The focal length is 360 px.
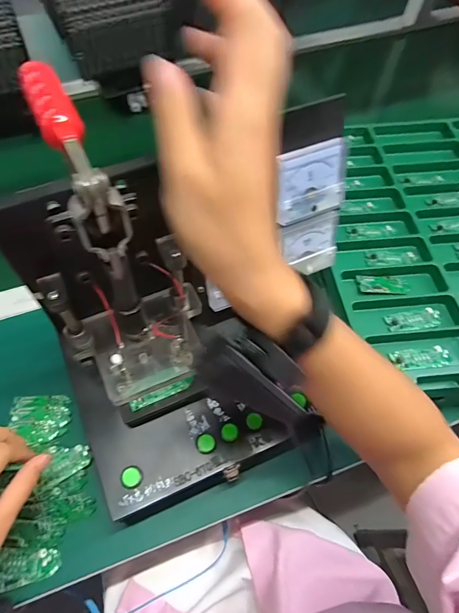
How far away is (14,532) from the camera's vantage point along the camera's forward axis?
11.44 inches

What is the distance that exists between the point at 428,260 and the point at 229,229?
336 mm

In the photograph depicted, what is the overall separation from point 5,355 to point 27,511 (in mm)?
432

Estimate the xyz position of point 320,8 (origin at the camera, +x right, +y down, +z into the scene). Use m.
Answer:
(0.248, -0.828, 1.137)

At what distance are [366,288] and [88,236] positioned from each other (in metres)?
0.32

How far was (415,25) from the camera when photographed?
0.89 metres

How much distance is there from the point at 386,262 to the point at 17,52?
634 mm

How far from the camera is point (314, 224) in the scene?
1.189 ft

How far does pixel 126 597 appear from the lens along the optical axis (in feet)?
1.27

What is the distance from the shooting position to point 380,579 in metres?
0.41

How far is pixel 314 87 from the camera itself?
1.29 meters

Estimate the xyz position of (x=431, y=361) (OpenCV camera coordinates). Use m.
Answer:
(0.198, 0.057, 0.370)

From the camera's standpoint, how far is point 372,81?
104.1cm

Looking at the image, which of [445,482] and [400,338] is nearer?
[445,482]

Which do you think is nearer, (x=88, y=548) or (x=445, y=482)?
(x=445, y=482)

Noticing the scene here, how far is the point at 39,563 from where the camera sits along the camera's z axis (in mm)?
288

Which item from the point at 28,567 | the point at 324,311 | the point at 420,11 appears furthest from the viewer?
the point at 420,11

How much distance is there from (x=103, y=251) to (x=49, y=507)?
0.853 ft

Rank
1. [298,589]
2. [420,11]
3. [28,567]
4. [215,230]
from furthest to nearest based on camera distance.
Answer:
[420,11], [298,589], [28,567], [215,230]

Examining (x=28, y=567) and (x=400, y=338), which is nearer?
(x=28, y=567)

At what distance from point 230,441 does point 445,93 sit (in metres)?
1.24

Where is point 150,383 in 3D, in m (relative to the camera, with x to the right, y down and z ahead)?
(-0.061, 0.061, 0.270)

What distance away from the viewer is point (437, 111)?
118.0cm
